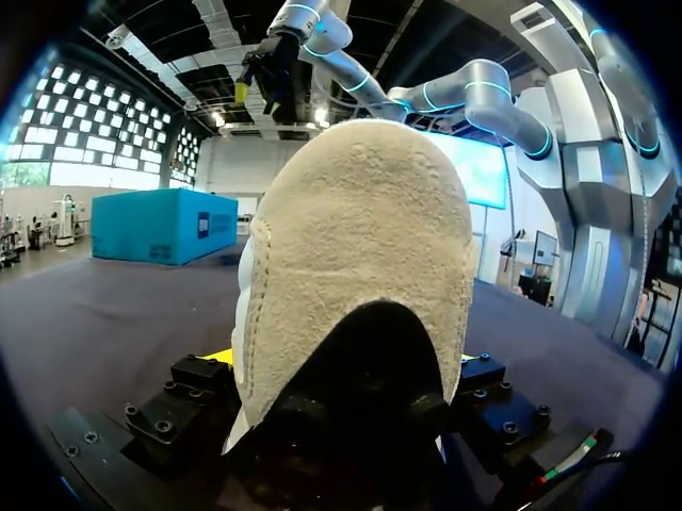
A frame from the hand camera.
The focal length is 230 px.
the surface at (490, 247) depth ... 280 cm
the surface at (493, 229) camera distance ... 274 cm
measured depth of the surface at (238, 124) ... 529 cm
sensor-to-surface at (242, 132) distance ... 563 cm
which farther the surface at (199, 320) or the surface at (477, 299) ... the surface at (477, 299)
